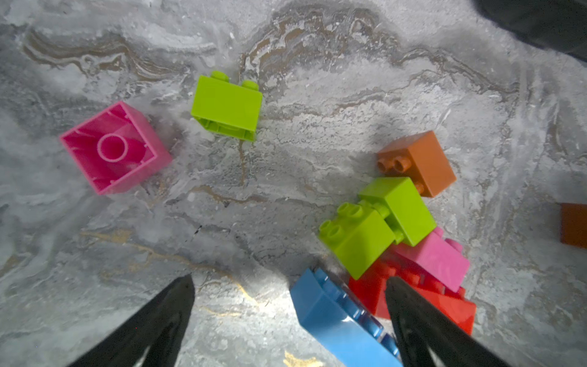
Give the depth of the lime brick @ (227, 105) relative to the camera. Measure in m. The lime brick @ (227, 105) lies at roughly 0.102 meters from the camera.
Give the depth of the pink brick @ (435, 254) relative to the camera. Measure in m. The pink brick @ (435, 254) lies at roughly 0.117 meters from the camera.
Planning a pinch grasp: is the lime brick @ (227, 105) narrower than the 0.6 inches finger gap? No.
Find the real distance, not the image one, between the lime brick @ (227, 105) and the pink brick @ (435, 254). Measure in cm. Between the lime brick @ (227, 105) and the pink brick @ (435, 254), the distance is 13.7 centimeters.
